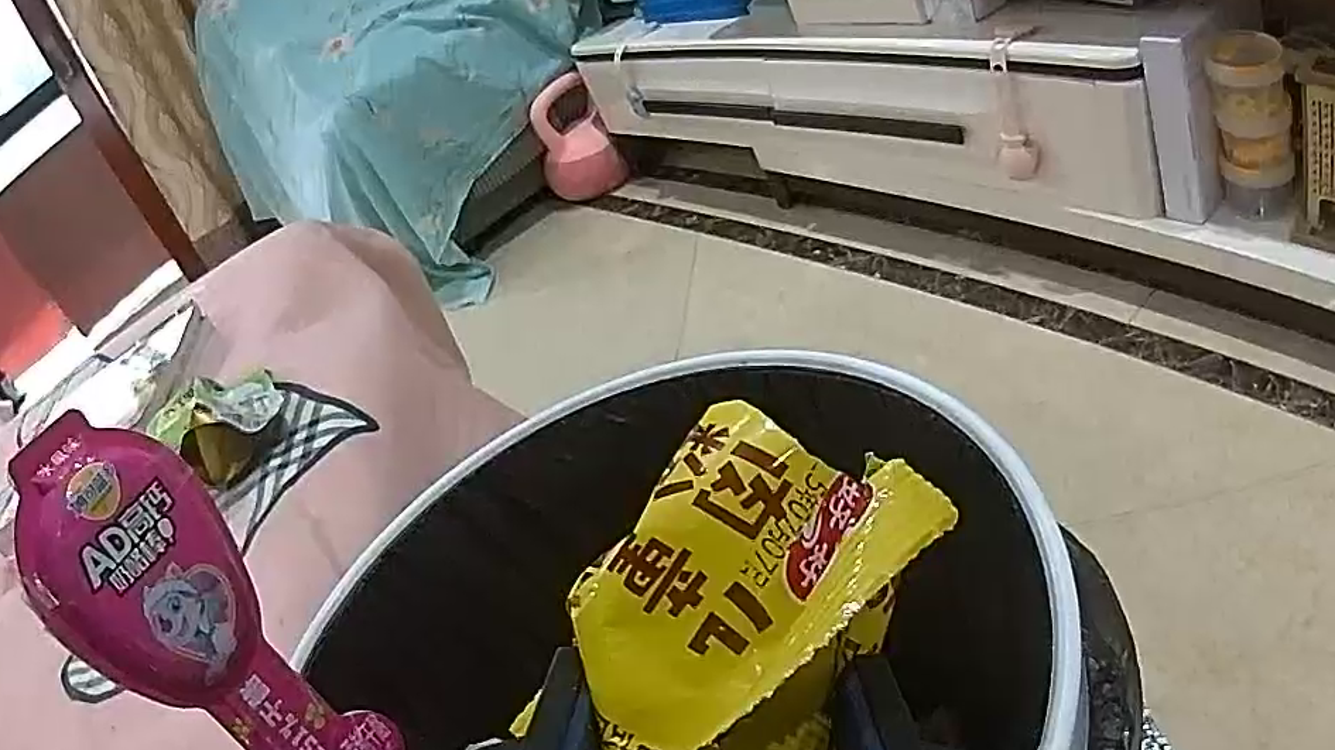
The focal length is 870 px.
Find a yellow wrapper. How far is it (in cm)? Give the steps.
Pixel: (760, 561)
Opposite edges: (588, 570), (829, 695)
Size in the image = sqrt((829 - 588)^2 + (695 - 570)^2) = 271 px
Real size ≈ 3.6 cm
Distance = focal length * real size / size in the image = 870 * 3.6 / 271 = 11.6 cm
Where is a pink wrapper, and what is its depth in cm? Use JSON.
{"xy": [132, 567], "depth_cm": 13.0}
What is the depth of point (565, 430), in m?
0.26
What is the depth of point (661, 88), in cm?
142.5
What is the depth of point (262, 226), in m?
2.18
